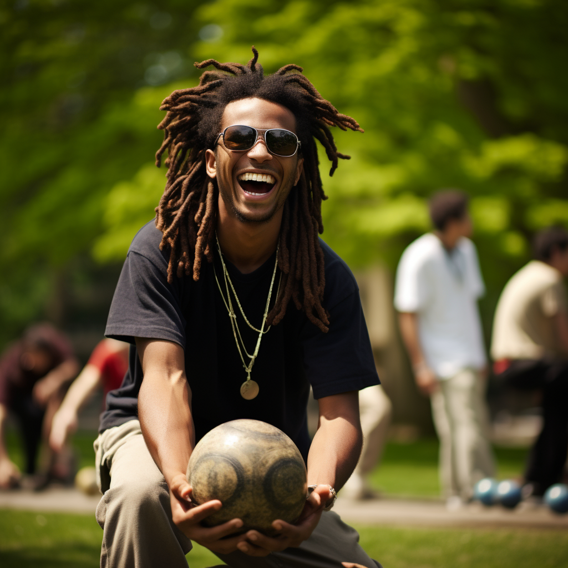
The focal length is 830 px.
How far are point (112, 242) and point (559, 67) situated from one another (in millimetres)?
7918

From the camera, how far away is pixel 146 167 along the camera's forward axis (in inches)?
542

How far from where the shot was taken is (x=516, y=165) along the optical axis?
13.0 metres

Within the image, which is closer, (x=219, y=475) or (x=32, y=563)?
(x=219, y=475)

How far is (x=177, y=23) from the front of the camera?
19.1 meters

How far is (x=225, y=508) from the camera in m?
3.00

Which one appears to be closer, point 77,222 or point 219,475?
point 219,475

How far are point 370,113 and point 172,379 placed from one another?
32.3ft

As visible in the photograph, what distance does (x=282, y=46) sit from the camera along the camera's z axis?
518 inches

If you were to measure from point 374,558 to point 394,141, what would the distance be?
8700mm

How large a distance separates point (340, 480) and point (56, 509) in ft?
15.5

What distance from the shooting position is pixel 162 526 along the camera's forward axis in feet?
10.7

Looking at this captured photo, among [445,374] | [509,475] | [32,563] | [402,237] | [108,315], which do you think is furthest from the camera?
[402,237]

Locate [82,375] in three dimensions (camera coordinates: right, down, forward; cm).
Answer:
(-214, 98, 882)

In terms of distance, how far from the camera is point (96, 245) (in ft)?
45.7

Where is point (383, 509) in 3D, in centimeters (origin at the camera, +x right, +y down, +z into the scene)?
(87, 199, 729)

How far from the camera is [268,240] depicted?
381 cm

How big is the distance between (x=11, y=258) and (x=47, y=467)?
369 inches

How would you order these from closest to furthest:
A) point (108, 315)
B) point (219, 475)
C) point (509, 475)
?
point (219, 475), point (108, 315), point (509, 475)

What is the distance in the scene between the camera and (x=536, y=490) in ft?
24.5

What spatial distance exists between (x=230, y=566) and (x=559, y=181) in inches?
509

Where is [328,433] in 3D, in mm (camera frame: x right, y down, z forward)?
(191, 640, 3543)

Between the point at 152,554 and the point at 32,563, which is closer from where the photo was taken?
the point at 152,554
